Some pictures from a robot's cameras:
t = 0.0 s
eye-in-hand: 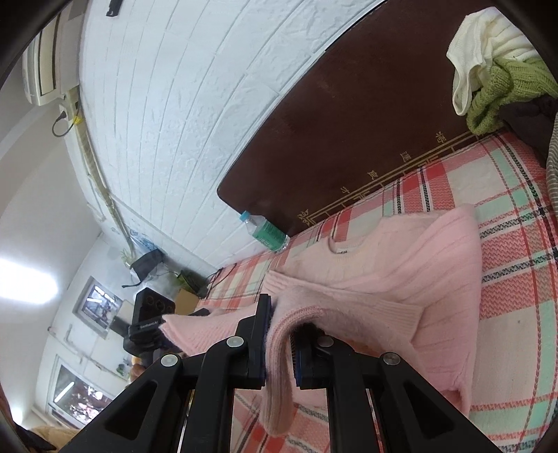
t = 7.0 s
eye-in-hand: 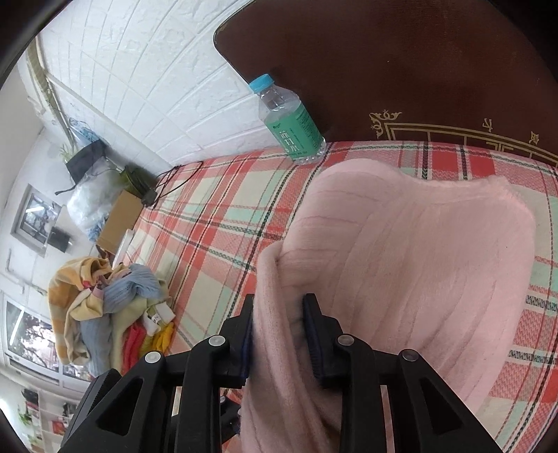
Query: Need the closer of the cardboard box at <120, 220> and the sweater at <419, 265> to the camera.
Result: the sweater
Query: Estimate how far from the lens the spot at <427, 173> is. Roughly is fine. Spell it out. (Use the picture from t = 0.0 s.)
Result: twenty-seven centimetres
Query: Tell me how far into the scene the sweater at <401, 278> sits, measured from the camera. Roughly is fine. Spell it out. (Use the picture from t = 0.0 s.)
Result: twenty-one centimetres
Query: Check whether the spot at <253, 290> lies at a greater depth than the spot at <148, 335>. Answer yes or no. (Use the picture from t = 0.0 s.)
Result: yes
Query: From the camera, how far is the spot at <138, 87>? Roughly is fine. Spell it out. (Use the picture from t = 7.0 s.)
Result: thirty-four centimetres
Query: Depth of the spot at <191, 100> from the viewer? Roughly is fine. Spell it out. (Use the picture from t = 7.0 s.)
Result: thirty-six centimetres
